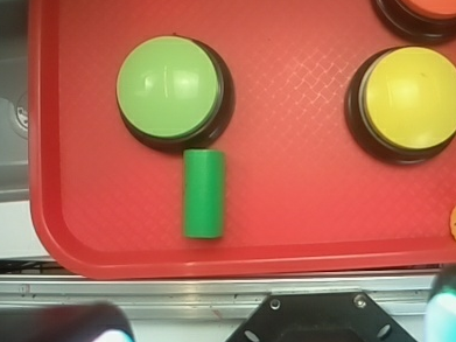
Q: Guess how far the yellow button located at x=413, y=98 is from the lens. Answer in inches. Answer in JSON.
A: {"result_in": 10}
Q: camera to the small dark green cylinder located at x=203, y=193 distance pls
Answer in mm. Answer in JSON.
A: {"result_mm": 268}
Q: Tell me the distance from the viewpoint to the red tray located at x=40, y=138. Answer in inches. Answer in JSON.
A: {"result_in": 11}
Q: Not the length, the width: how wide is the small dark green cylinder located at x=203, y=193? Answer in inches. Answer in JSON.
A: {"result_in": 1}
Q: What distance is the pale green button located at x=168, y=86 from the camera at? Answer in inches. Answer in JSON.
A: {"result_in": 10}
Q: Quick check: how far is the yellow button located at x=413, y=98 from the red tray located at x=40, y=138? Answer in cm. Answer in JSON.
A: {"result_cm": 28}
